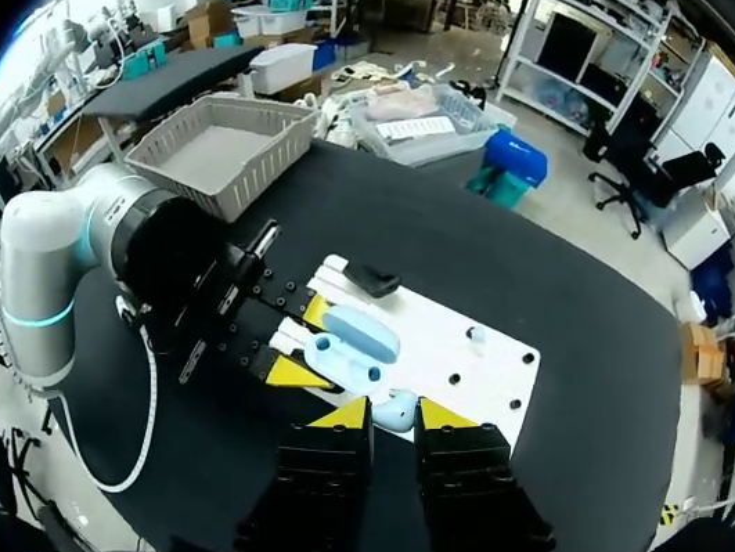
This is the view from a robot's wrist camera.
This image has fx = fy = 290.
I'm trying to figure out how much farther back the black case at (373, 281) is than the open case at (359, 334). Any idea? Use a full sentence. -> Seen from the camera, the black case at (373, 281) lies further off than the open case at (359, 334) by about 17.5 cm.
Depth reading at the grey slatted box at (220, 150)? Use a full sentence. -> The depth of the grey slatted box at (220, 150) is 51.2 cm.
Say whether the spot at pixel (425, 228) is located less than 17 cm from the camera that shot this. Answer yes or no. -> No
